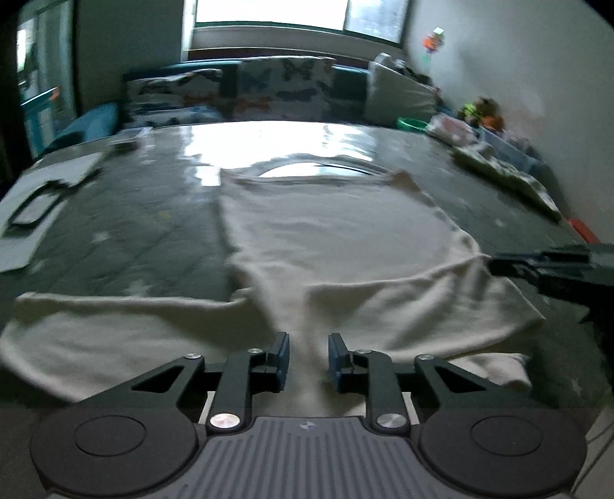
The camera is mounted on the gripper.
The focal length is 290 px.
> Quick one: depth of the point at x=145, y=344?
Somewhere near 169 millimeters.
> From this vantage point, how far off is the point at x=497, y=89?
Estimated at 1402 millimeters.
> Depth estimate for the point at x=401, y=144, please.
Close to 550 millimeters.
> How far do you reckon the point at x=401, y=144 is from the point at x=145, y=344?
Around 590 millimeters.
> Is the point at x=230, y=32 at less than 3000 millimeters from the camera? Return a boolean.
true
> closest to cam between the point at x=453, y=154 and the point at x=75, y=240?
The point at x=75, y=240, by the look of it.
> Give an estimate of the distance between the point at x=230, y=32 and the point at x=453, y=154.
It comes to 2293 millimeters.
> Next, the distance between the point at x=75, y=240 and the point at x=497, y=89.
Around 2363 millimeters.
